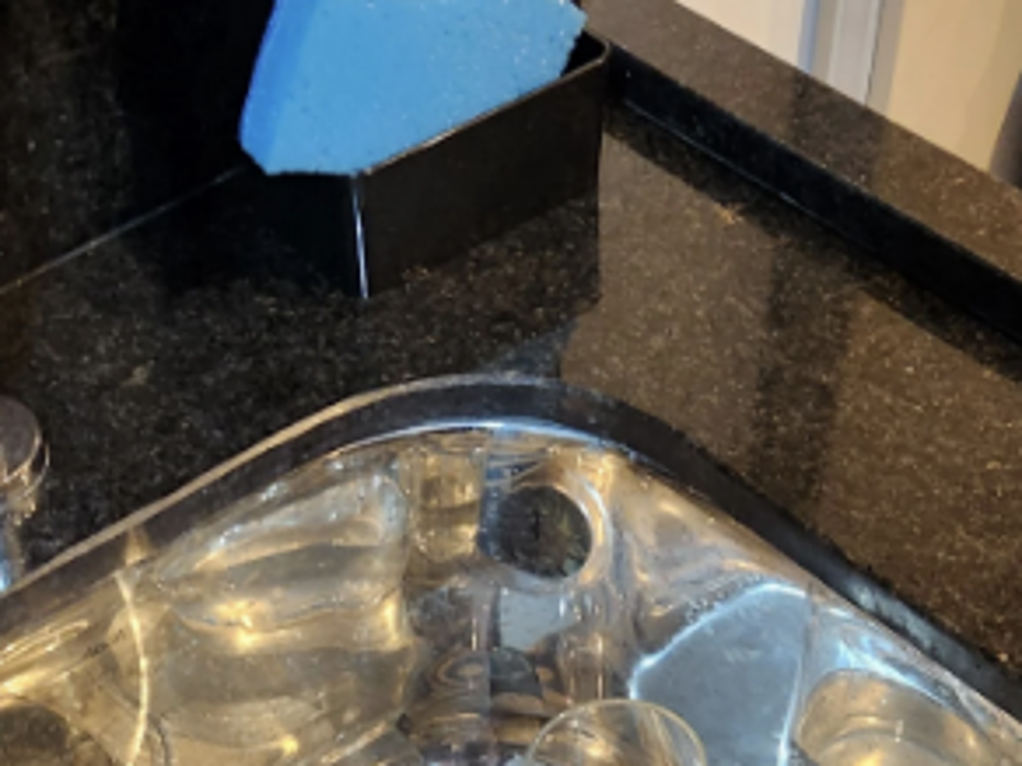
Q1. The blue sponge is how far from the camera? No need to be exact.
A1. 792 millimetres

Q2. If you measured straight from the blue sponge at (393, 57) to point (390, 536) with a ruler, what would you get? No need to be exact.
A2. 137 millimetres

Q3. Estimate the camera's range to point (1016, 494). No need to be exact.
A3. 747 millimetres

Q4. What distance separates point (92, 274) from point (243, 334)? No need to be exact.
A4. 57 millimetres

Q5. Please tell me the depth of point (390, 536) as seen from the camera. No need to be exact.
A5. 841 millimetres

